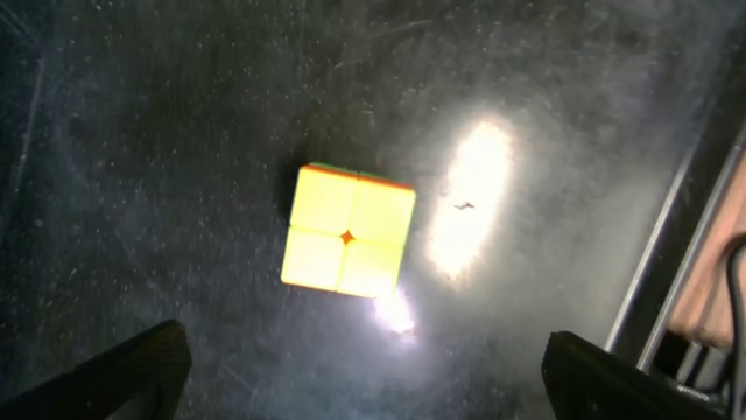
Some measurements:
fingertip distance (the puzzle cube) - 3 inches
